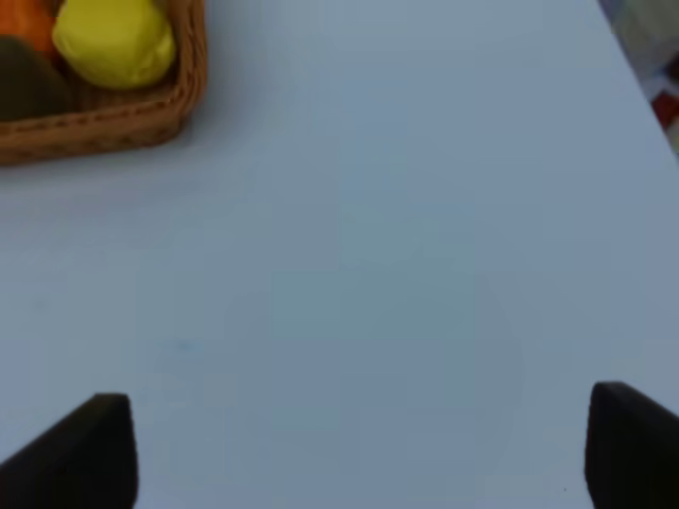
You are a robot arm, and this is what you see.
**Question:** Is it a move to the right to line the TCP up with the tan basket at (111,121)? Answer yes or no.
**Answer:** No.

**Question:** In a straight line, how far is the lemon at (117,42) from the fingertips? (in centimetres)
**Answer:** approx 38.0cm

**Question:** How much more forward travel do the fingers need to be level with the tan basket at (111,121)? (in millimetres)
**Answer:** Around 311mm forward.

